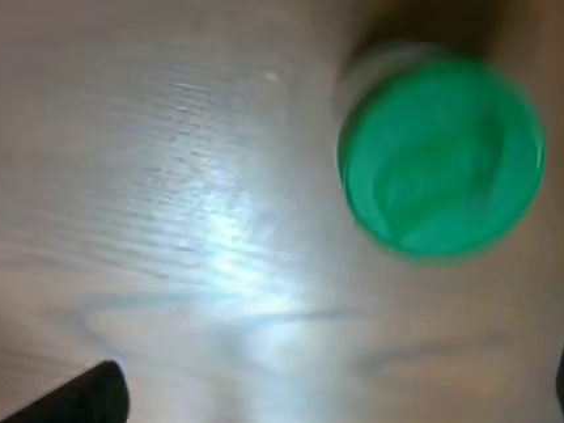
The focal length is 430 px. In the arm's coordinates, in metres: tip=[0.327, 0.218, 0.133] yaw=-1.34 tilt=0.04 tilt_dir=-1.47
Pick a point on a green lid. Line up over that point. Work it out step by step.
Green lid: pixel (442, 136)
Spot straight below the gripper: (322, 185)
Gap right in the picture ~ 0.036 m
Gap up in the picture ~ 0.044 m
Picture right, in the arm's axes = (cos(yaw), sin(yaw)) = (cos(-1.34), sin(-1.34)) = (0.229, -0.973)
Picture up, in the arm's axes = (-sin(yaw), cos(yaw)) = (0.973, 0.229)
Move = gap right * picture right + gap up * picture up = 0.036 * (0.229, -0.973) + 0.044 * (0.973, 0.229) = (0.051, -0.025) m
Target = tip + move = (0.327, 0.218) + (0.051, -0.025) = (0.378, 0.193) m
Distance to move = sqrt(0.051**2 + (-0.025)**2) = 0.057 m
Lined up to begin with (within 0.02 m)? 0.057 >= 0.02, so no
